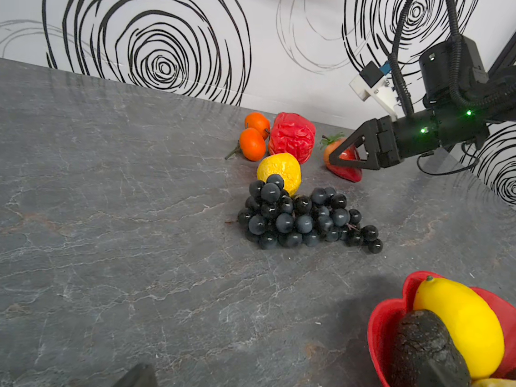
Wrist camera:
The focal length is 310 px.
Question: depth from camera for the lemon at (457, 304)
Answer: 25.5 cm

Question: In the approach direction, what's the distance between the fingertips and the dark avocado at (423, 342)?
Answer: 9.2 cm

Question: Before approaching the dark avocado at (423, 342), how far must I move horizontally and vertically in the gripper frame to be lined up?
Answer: 9.8 cm right; 9.8 cm down

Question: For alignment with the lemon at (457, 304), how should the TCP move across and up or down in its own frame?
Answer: 14.0 cm right; 10.0 cm down

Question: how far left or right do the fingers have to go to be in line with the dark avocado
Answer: 9.8 cm right

